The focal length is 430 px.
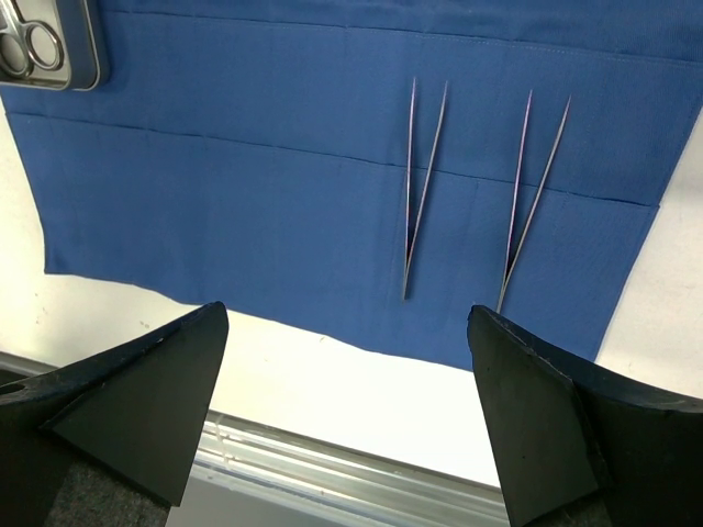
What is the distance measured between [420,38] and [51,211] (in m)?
0.308

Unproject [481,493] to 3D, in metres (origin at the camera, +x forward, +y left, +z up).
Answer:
(0.343, -0.097, -0.186)

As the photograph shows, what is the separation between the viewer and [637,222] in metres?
0.219

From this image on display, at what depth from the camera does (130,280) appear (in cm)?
34.6

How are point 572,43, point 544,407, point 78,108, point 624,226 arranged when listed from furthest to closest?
point 78,108 > point 624,226 > point 572,43 > point 544,407

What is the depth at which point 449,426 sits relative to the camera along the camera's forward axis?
0.320 m

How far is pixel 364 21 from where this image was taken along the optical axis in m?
0.214

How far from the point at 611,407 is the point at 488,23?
0.191 meters

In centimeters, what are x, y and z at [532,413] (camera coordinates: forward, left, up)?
(9.2, -3.7, -3.3)

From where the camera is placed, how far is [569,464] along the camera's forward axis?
0.249 feet

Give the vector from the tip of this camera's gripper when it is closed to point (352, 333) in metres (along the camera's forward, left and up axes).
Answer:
(0.156, 0.000, -0.032)

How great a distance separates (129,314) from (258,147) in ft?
0.683

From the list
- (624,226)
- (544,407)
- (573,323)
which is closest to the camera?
(544,407)

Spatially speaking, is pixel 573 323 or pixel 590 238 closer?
pixel 590 238

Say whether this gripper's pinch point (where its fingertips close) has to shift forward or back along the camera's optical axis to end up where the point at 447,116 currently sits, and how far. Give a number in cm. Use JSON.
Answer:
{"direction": "forward", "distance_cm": 7.3}

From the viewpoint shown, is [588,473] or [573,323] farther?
[573,323]

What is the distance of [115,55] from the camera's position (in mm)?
261

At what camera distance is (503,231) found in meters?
0.241

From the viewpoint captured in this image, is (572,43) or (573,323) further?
(573,323)

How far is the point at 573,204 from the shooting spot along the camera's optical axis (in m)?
0.224

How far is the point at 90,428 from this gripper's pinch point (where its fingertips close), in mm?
86

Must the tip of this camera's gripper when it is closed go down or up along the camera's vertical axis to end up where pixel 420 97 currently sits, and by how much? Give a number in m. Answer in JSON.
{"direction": "up", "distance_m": 0.103}

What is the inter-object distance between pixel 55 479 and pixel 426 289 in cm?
22.3

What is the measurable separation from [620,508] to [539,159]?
0.608ft

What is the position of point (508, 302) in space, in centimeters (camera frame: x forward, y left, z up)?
(25.9, -8.9, -2.5)

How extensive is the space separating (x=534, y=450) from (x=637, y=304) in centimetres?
18.9

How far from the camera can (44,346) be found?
0.428 m
